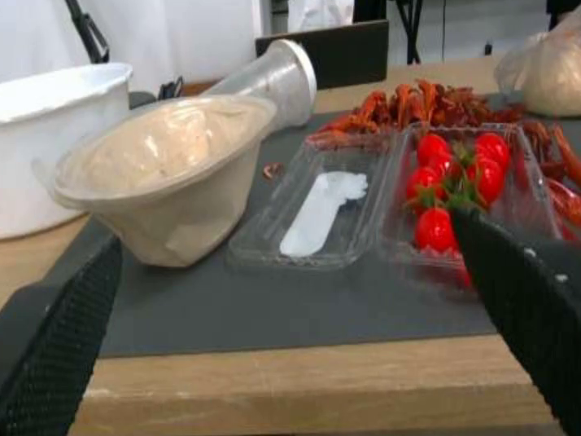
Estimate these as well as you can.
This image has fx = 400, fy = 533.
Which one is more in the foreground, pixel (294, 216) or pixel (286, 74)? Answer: Pixel (294, 216).
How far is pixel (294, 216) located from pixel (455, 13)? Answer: Roughly 267.4 cm.
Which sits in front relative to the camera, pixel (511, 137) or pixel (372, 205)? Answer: Pixel (372, 205).
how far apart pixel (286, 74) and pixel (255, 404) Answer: Roughly 34.5 cm.
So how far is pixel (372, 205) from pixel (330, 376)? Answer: Roughly 13.9 cm.
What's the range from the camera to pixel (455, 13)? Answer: Roughly 259.1 cm.
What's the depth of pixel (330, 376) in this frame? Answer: Roughly 20.4 cm.
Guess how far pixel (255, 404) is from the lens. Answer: Roughly 20.1 cm.
